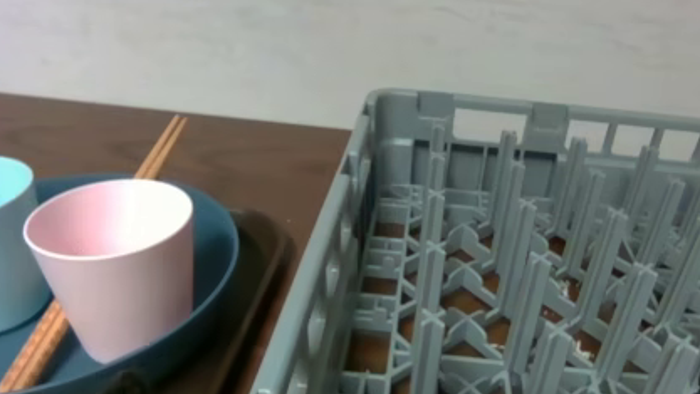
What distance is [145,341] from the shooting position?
0.296 meters

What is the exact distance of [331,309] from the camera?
0.271 m

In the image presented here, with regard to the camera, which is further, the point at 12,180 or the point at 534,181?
the point at 534,181

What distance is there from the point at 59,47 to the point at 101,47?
48 millimetres

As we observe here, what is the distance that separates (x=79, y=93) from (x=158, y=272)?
1.520 ft

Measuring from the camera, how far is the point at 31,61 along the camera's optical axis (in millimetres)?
649

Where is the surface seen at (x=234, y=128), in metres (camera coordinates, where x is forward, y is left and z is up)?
(0.611, 0.123, 0.074)

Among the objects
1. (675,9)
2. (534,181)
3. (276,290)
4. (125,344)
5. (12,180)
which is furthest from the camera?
(675,9)

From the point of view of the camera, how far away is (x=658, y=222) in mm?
369

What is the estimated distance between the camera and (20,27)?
0.632 m

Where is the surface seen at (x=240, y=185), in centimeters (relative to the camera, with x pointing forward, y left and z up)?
(50.3, 9.5, 1.0)

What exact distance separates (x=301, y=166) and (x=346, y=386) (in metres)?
0.285

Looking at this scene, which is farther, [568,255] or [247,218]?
[247,218]

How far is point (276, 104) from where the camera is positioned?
61.6 centimetres

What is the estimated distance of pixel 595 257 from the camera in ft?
1.056

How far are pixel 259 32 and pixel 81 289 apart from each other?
1.242 feet

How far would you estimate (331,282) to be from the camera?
27.1cm

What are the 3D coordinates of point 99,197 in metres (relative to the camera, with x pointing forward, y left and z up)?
(0.313, 0.135, 0.000)

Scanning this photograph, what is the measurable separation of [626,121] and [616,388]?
213 millimetres

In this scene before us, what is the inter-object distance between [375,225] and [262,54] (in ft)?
0.855

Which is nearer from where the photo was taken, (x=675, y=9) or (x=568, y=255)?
(x=568, y=255)

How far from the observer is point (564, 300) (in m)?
0.346

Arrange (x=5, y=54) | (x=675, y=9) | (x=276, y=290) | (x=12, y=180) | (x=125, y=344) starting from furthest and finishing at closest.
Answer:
(x=5, y=54)
(x=675, y=9)
(x=276, y=290)
(x=12, y=180)
(x=125, y=344)
